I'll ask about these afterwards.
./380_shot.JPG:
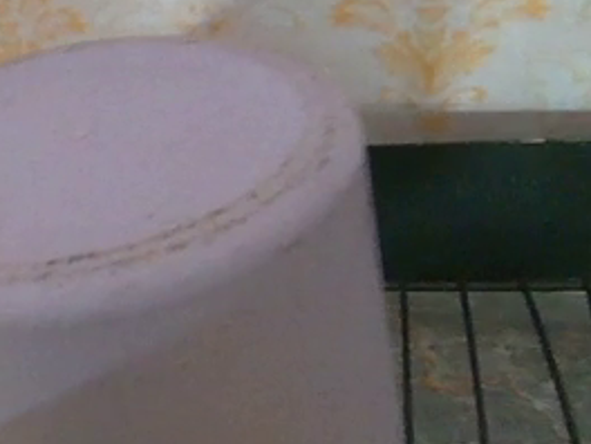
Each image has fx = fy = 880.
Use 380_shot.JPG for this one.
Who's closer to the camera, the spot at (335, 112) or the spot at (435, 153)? spot at (335, 112)
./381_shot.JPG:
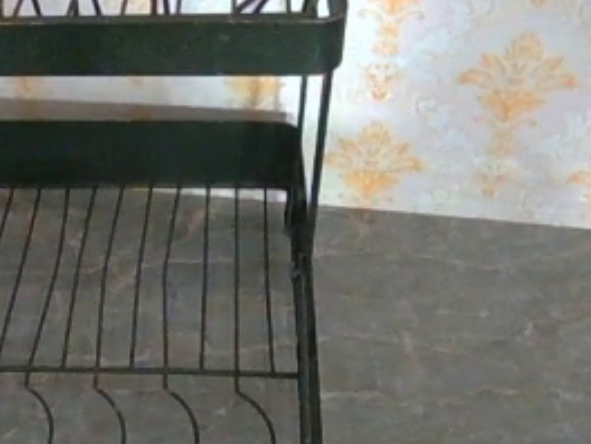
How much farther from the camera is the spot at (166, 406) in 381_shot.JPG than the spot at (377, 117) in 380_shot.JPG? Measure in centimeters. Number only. 12.7
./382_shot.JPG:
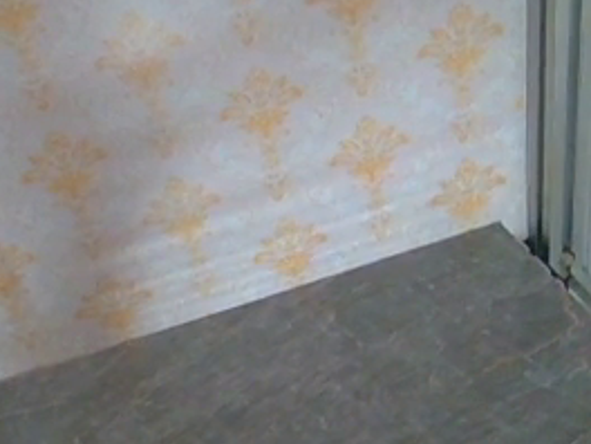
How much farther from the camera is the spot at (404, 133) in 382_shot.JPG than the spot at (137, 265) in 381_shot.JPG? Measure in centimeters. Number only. 15.1
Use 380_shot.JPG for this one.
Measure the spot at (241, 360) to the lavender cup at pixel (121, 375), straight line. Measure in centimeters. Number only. 1.1
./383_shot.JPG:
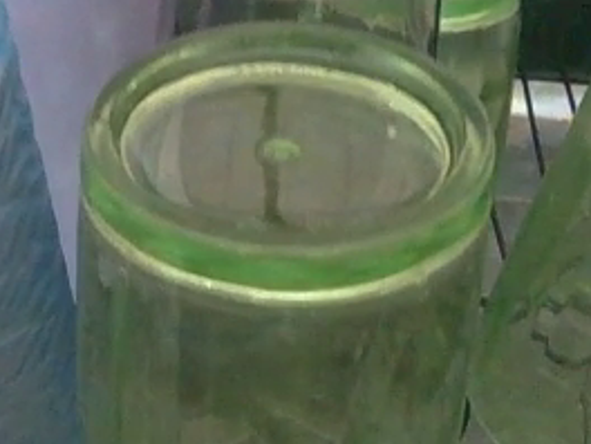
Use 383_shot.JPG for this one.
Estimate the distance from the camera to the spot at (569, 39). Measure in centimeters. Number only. 40.1
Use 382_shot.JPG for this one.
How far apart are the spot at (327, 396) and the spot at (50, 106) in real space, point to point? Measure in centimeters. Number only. 26.8
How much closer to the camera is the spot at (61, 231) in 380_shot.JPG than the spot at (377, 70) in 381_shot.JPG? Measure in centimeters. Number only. 43.4
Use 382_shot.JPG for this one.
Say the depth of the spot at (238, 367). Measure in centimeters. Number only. 63.5
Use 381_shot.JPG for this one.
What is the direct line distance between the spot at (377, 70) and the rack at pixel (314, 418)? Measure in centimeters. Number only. 22.4
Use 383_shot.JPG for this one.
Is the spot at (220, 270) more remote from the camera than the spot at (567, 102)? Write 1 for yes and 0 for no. 0
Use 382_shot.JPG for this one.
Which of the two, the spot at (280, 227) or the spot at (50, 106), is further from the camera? spot at (280, 227)
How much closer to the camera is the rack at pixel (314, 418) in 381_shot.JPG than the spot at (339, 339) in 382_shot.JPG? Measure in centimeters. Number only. 27.5
